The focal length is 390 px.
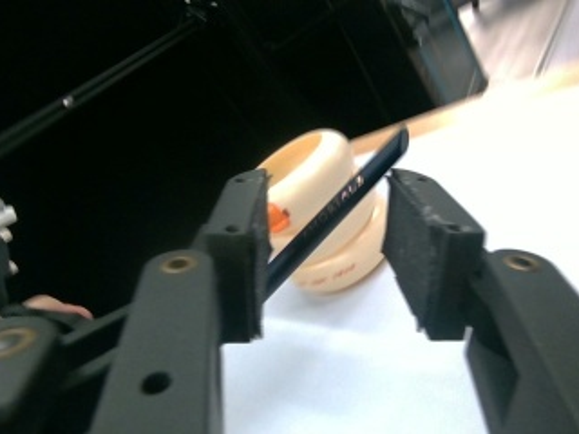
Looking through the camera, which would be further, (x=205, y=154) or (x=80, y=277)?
(x=205, y=154)

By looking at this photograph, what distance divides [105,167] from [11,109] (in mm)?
244

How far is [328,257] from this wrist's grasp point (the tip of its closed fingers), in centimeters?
17.5

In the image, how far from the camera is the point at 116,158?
1072 mm

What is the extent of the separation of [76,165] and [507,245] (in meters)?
1.053

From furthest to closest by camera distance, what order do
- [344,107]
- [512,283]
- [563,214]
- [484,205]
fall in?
[344,107] → [484,205] → [563,214] → [512,283]

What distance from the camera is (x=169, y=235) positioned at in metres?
1.114

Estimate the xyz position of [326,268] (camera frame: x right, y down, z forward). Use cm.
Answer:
(2.7, 3.8, 28.6)

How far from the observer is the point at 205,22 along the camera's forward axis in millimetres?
1134

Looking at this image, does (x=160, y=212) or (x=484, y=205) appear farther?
(x=160, y=212)

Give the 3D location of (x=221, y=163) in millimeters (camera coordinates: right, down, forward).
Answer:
(-206, -163, 1214)

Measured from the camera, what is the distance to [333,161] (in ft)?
0.884

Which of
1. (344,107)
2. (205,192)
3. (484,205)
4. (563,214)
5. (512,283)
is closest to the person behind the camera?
(512,283)

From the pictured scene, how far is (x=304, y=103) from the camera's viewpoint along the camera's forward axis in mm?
1368

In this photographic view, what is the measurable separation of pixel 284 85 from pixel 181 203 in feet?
1.675

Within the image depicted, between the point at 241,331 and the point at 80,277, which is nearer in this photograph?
the point at 241,331

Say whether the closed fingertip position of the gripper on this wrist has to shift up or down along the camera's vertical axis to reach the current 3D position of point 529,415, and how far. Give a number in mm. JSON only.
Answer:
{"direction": "down", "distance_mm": 22}

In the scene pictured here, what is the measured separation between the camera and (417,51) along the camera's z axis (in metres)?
1.419

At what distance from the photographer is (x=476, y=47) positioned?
8.785ft

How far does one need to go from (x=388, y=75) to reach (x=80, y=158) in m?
1.035

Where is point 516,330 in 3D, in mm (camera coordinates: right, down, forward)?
(35, 18, 59)

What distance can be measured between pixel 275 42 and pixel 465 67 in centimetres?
104.9

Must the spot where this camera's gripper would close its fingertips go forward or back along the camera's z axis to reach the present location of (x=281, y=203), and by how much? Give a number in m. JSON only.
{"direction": "forward", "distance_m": 0.149}

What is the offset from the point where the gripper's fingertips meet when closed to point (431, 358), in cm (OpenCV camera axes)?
(6.3, 7.0, 9.6)

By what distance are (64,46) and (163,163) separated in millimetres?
368

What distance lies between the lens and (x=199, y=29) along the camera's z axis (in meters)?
1.129

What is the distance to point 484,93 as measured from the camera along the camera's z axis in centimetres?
193.7
